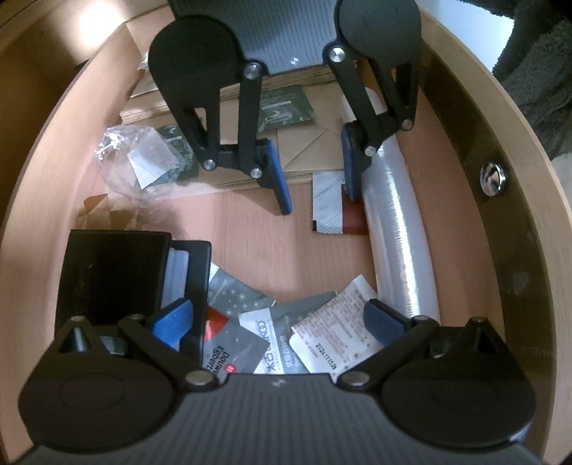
> Where along the depth axis is the spot at [381, 122], counting from the camera? Answer in millimeters.
It's 125 millimeters away.
> Tell me the distance from the viewpoint to the paper receipt at [332, 332]. Answer in millimeters.
Estimated at 167 millimeters.
> I want to know how far the spot at [259, 285] is from the camera. Answer in millimeters.
Estimated at 189 millimeters.
> What's the distance from my viewpoint to the crinkled cellophane bag at [139, 160]? Answer in millimeters.
Somewhere near 233 millimeters.
> distance from camera to the spot at [384, 231]? Answer in millimeters.
Roughly 166 millimeters from the viewpoint.
> Say whether the spot at [153, 126] is located less than 500 millimeters from the camera that shot this.
yep
> What distance separates the paper receipt at [332, 332] from the crinkled cellophane bag at [139, 160]? Answer in millimeters.
Somewhere around 235 millimeters.
